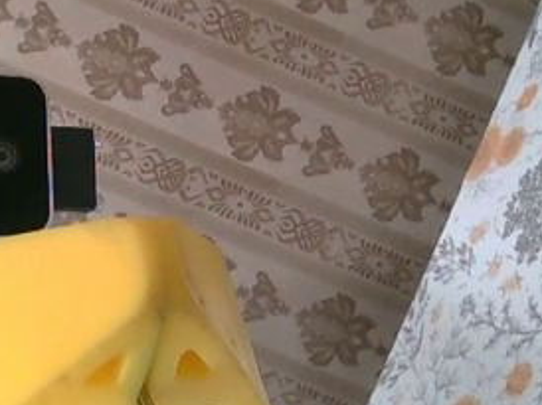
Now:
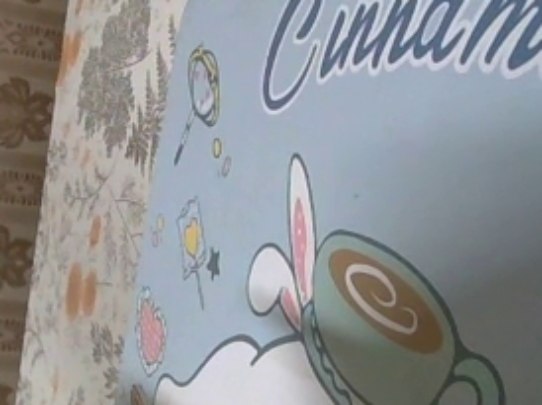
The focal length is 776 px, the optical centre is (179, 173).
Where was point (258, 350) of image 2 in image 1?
out of view
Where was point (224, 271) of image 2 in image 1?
out of view
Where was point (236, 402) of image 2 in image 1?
out of view
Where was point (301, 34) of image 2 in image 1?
out of view
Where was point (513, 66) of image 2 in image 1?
out of view
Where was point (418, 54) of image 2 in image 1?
out of view
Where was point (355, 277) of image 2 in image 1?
out of view
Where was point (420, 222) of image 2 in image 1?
out of view
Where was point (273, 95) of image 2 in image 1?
out of view
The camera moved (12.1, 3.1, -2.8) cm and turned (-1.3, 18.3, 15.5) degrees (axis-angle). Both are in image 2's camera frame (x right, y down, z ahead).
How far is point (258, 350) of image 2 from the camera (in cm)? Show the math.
In image 1: out of view, so can't triangulate
Depth by eye ~ 11.8 cm
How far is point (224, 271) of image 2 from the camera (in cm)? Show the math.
In image 1: out of view, so can't triangulate
Depth by eye ~ 13.2 cm
